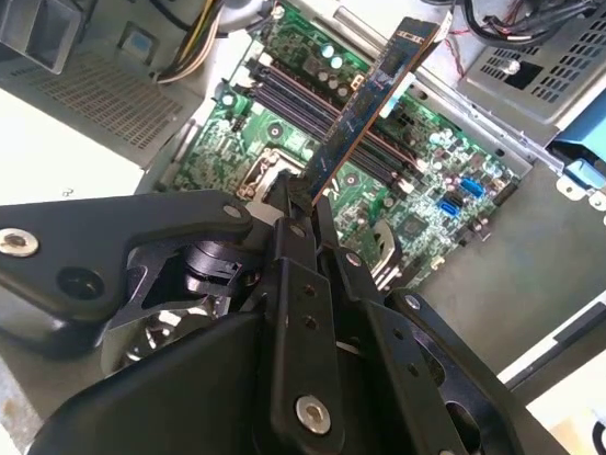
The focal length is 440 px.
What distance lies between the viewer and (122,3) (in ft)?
1.002

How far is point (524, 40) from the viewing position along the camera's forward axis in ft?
0.844

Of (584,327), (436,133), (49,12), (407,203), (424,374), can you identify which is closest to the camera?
(424,374)

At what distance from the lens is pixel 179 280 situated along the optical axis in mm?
104

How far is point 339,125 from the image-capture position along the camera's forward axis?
157 mm

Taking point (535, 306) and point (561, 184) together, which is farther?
point (535, 306)

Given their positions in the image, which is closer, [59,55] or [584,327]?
[59,55]

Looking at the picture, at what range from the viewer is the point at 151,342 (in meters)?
0.284

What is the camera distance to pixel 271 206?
0.447 ft

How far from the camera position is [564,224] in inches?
12.20

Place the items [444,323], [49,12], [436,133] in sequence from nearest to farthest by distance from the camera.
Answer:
[444,323] → [49,12] → [436,133]

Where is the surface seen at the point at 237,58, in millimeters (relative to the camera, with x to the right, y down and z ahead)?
(-49, -127, 321)

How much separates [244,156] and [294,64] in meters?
0.083

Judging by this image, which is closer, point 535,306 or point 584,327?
point 584,327

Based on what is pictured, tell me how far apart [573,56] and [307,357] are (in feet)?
0.779

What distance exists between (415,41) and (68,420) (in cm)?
13.4

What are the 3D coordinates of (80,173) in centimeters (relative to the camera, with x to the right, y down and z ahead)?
(-10.9, -2.6, 20.7)

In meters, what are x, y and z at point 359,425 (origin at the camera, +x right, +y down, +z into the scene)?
(0.010, 0.034, 0.074)

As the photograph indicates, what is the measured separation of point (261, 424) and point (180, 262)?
0.174 feet

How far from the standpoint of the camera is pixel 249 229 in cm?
11.4

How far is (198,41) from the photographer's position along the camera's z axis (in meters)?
0.307

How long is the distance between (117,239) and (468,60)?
32.9 centimetres

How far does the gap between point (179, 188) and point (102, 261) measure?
0.996 ft
